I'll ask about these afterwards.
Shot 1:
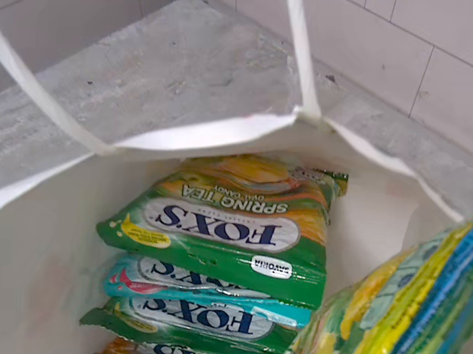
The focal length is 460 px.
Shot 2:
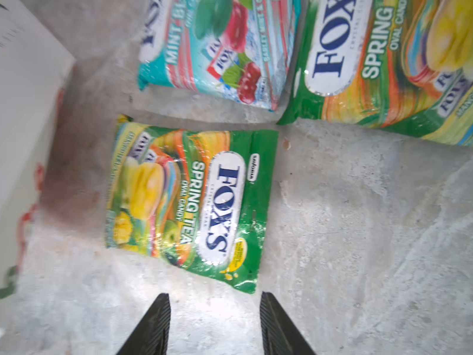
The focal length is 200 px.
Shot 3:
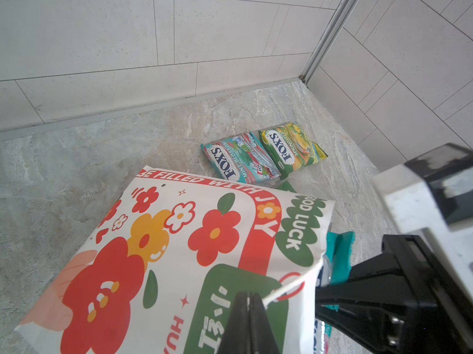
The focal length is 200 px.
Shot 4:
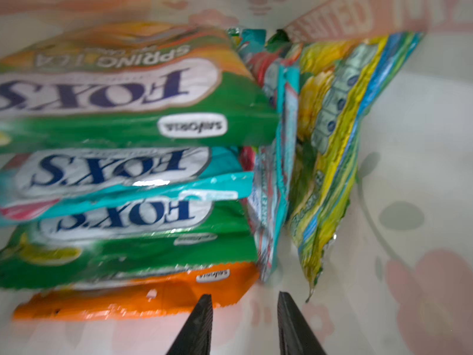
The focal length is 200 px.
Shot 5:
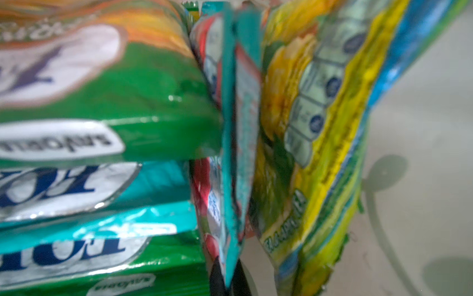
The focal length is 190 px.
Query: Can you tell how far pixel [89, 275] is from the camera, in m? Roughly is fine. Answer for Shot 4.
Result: Measured from the camera, pixel [89, 275] is 0.10 m away.
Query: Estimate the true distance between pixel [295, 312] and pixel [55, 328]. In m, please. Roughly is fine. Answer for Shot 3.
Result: The distance from pixel [295, 312] to pixel [55, 328] is 0.20 m.
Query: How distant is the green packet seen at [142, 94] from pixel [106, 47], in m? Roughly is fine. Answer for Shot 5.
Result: Going straight from pixel [106, 47] to the green packet seen at [142, 94] covers 0.02 m.
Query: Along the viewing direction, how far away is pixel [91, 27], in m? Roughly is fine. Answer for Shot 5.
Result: As far as I can tell, pixel [91, 27] is 0.07 m from the camera.
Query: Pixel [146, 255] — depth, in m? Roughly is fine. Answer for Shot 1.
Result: The estimated depth of pixel [146, 255] from the camera is 0.29 m.
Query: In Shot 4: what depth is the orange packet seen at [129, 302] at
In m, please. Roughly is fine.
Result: The orange packet seen at [129, 302] is at a depth of 0.12 m.
